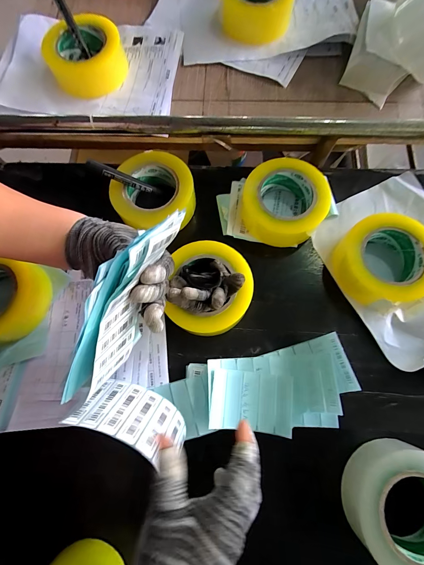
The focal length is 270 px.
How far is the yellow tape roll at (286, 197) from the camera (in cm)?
40.4
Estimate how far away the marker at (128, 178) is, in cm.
39.9
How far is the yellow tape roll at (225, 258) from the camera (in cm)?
37.5
